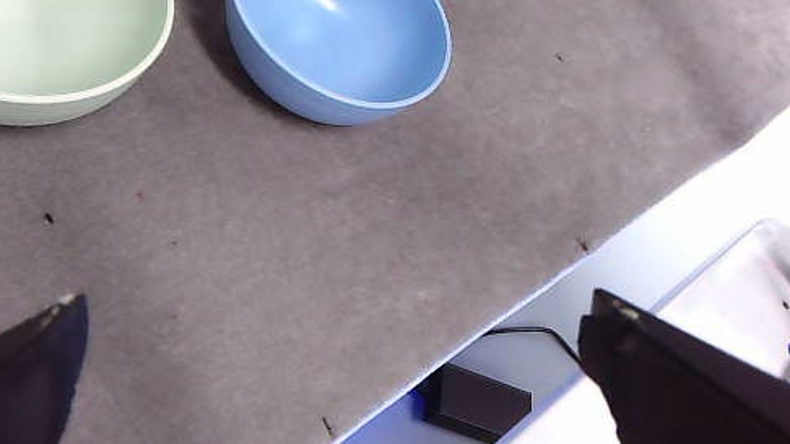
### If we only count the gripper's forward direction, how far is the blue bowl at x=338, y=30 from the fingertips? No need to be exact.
approx. 37 centimetres

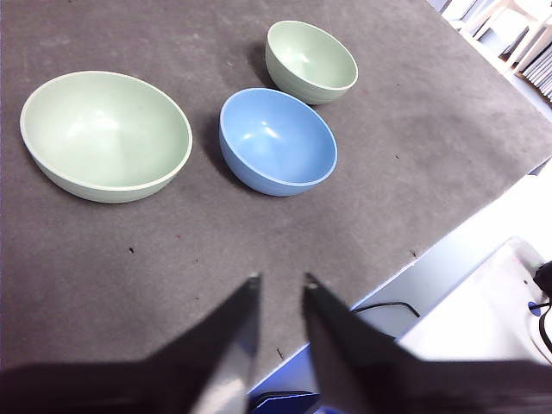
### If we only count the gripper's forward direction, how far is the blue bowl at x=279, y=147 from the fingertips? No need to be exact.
approx. 37 centimetres

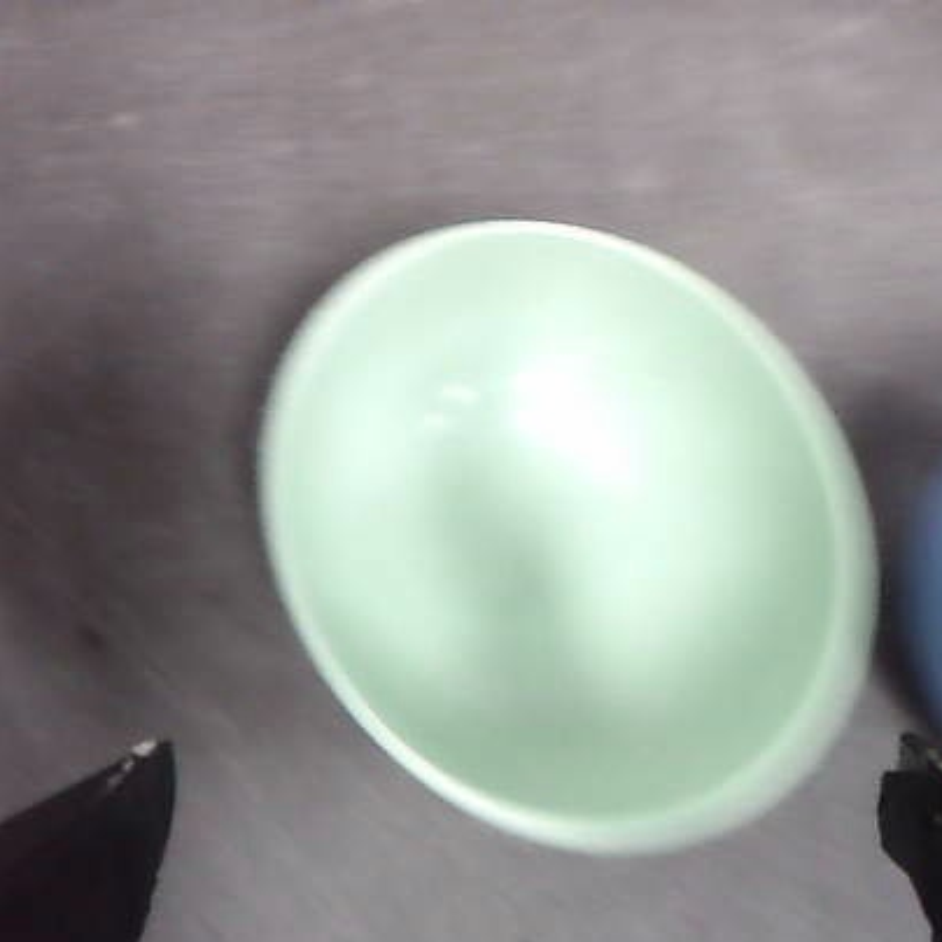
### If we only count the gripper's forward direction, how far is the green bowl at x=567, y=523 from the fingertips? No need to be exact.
approx. 16 centimetres

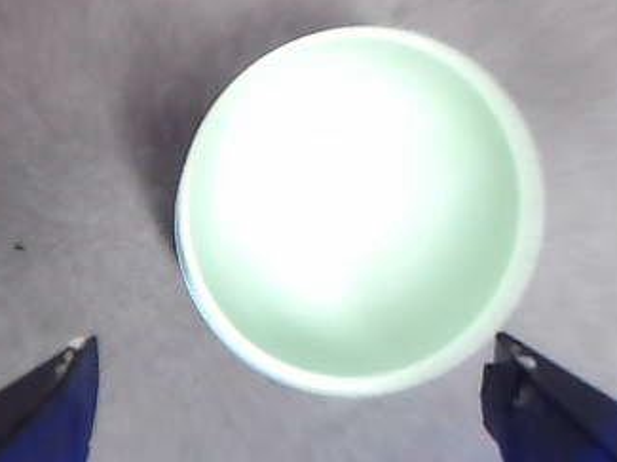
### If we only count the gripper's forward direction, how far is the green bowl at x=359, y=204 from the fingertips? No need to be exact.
approx. 27 centimetres

